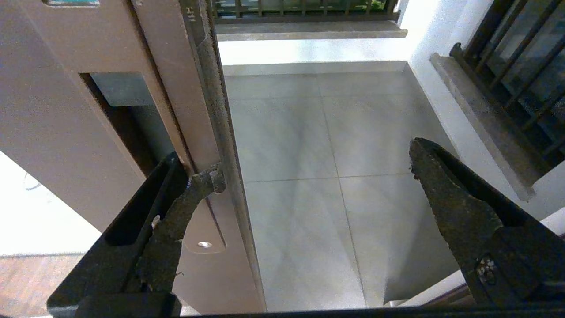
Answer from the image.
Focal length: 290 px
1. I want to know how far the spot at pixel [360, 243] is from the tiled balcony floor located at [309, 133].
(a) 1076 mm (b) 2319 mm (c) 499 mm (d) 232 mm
c
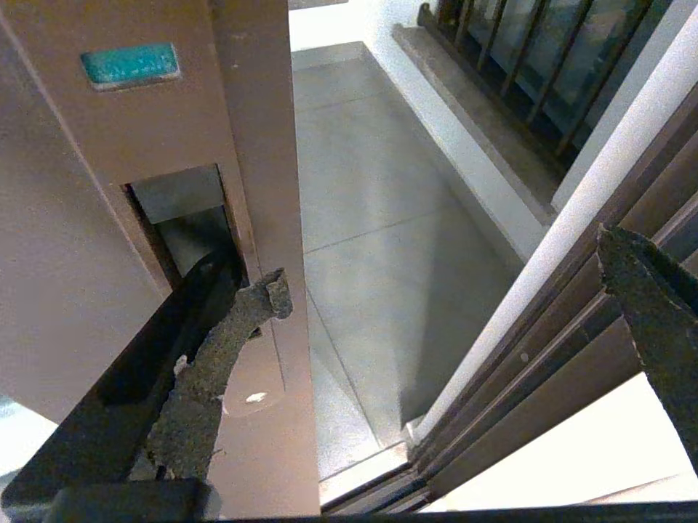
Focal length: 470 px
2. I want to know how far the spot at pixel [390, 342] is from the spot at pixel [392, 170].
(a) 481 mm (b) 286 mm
a
